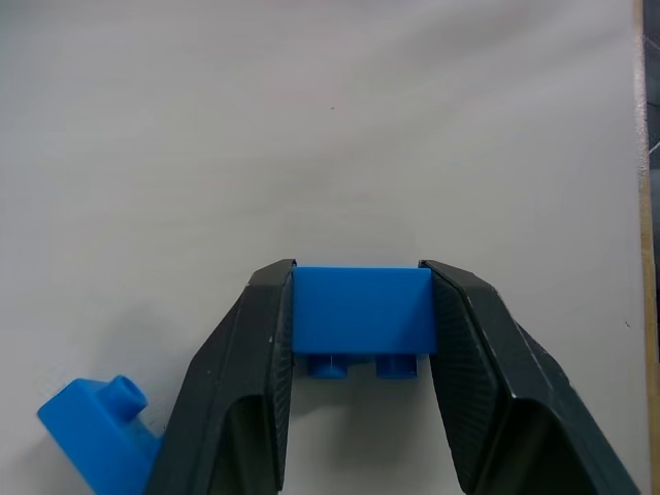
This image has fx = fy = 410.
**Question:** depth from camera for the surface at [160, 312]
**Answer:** 104 millimetres.

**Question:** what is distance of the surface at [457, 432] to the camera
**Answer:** 74 millimetres.

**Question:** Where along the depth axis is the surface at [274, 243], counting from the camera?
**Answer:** 107 millimetres.

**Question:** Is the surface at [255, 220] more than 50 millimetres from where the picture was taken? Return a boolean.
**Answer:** True

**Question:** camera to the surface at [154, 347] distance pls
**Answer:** 101 millimetres.

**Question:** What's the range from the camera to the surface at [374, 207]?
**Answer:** 112 millimetres.

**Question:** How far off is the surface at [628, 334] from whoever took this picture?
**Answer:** 97 millimetres.

